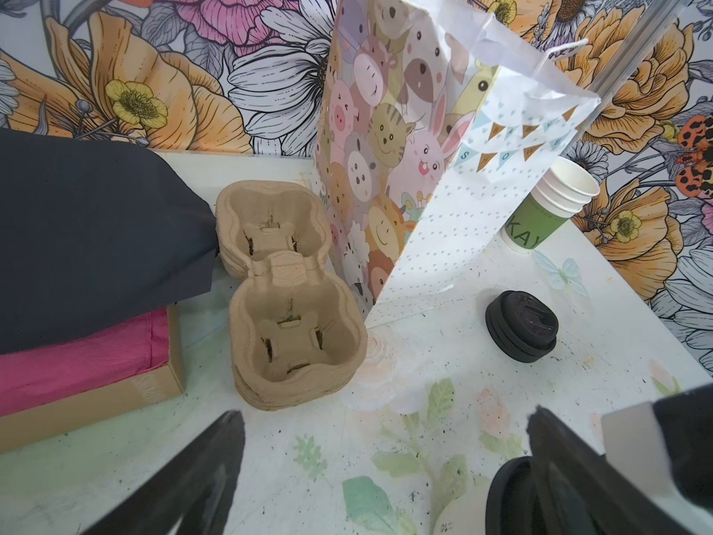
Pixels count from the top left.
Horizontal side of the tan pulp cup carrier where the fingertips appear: right
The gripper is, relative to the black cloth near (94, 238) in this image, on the right.
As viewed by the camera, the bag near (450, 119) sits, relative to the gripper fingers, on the right.
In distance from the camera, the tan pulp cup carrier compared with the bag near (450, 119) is farther.
